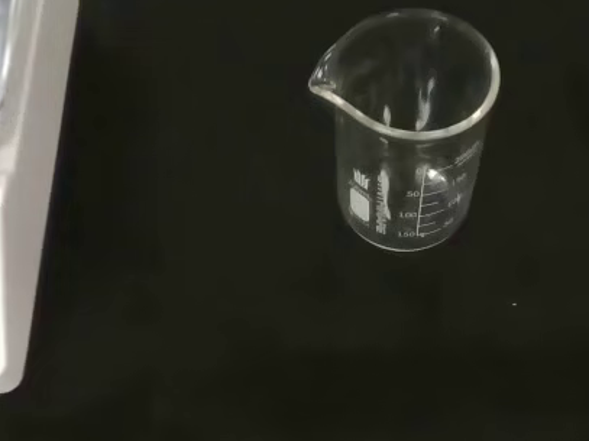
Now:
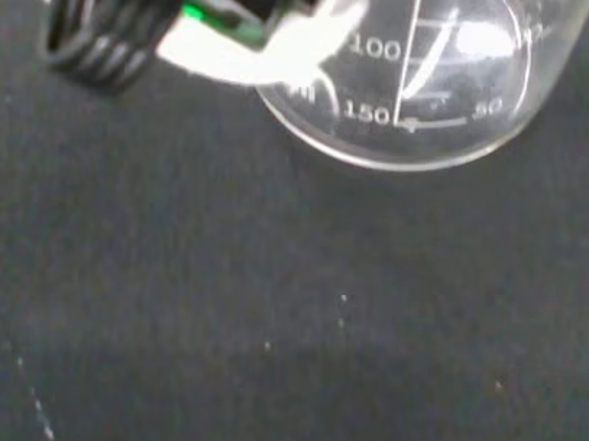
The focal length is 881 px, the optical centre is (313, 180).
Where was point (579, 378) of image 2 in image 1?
[486, 333]
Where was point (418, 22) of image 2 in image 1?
[410, 214]
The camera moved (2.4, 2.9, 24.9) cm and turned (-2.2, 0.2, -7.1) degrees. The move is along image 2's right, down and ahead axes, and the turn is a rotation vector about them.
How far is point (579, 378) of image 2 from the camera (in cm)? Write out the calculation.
Same point in image 1: (486, 333)
Lens distortion: small
Corrected for the turn = (486, 333) rotated by (2.2, -0.2, 7.1) degrees = (464, 318)
Shift in x = 464 - 579 = -115 px
Pixels from centre = 464 - 313 = 151 px
Depth = (focal length * move right - pixels from centre * move ahead) / shift = (881 * 2.4 - 151 * 24.9) / (-115) = (2114.4 - 3759.9) / (-115) = -1645.5 / (-115) = 14.3 cm
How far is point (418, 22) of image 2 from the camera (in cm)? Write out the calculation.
Same point in image 1: (410, 214)
Lens distortion: small
Corrected for the turn = (410, 214) rotated by (2.2, -0.2, 7.1) degrees = (404, 192)
Shift in y = 192 - 22 = 170 px
Pixels from centre = 192 - 180 = 12 px
Depth = (focal length * move down - pixels from centre * move ahead) / shift = (881 * 2.9 - 12 * 24.9) / 170 = (2554.9 - 298.8) / 170 = 2256.1 / 170 = 13.3 cm
